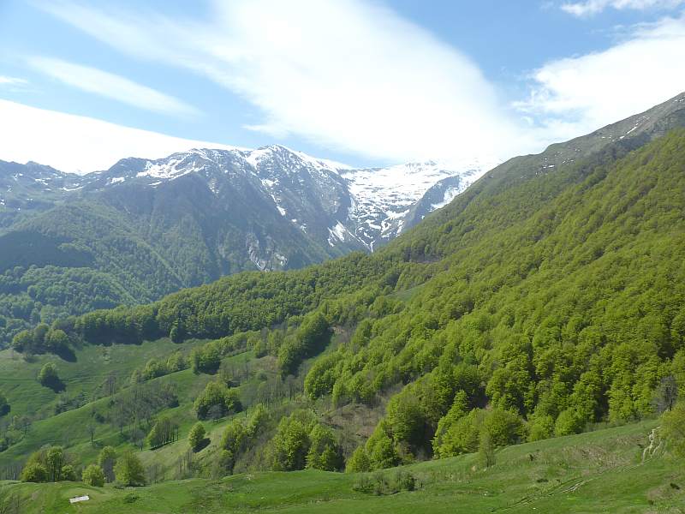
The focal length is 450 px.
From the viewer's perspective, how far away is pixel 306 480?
7656cm

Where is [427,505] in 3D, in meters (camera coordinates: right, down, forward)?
(10.23, 29.76, 54.38)

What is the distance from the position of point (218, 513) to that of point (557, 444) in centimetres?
5044

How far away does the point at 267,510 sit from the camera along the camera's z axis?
64188mm

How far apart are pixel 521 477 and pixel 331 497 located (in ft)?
87.8

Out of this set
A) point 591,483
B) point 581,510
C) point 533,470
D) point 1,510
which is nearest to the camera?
point 581,510

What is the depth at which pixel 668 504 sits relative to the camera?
38594 millimetres

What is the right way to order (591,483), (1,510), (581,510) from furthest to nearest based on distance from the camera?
(1,510) → (591,483) → (581,510)

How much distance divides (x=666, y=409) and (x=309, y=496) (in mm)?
56730

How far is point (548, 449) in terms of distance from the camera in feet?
215

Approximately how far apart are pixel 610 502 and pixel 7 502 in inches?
3550

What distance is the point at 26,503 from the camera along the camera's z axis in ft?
246

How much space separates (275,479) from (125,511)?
23.6 meters

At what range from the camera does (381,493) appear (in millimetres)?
66125

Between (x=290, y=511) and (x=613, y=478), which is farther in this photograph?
(x=290, y=511)

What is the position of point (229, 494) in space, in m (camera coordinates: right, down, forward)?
(-17.65, 37.25, 71.00)

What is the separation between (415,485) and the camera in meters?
66.8

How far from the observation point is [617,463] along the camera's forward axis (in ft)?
181

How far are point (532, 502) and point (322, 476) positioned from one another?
40623 mm

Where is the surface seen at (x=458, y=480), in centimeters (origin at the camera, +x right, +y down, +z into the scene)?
(1695, 3260, 6619)

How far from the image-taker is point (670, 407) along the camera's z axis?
73.2 meters

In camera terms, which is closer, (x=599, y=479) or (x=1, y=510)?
(x=599, y=479)

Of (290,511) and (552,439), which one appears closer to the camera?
(290,511)
